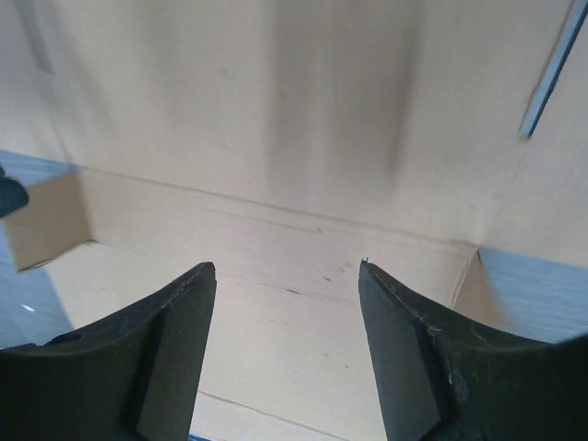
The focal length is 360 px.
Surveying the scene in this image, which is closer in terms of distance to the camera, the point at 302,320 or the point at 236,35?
the point at 236,35

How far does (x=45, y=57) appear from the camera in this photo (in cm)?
20.0

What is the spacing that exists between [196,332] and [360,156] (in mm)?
111

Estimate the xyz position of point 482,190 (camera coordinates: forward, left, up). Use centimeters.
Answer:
(16.8, -9.1, 1.6)

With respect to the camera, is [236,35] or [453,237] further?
[453,237]

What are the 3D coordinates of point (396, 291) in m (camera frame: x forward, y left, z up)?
(0.105, -0.031, -0.020)

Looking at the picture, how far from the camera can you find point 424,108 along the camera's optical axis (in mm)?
156

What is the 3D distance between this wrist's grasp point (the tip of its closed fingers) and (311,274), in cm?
8.2

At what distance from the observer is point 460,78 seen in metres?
0.146

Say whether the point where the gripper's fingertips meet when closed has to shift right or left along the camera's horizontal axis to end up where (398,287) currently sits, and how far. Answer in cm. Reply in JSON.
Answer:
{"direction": "right", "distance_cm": 3.6}

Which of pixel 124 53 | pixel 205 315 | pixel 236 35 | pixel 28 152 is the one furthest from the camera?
pixel 28 152

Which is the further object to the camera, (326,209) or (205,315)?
(326,209)

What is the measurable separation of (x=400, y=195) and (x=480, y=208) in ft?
0.124

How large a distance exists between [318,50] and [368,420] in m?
0.283

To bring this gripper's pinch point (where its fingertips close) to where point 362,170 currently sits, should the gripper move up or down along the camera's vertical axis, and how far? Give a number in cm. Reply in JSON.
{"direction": "up", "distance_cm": 4.5}

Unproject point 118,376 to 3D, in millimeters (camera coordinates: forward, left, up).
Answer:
(67, 32, -29)

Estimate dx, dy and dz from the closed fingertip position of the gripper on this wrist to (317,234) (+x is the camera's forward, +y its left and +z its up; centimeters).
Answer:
(6.1, -1.9, 1.2)

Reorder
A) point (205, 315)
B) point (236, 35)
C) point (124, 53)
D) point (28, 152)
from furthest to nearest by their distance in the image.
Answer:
point (28, 152)
point (124, 53)
point (236, 35)
point (205, 315)

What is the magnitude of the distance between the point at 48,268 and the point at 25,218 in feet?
0.346

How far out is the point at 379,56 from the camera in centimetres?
15.0

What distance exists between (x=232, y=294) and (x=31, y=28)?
197 mm

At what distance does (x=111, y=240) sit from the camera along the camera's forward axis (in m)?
0.273

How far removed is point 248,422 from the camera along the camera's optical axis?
14.40 inches

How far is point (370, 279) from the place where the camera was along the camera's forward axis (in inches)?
5.00

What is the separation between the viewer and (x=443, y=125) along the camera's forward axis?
0.517 ft

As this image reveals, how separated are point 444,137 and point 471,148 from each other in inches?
0.51

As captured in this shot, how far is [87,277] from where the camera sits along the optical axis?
0.310m
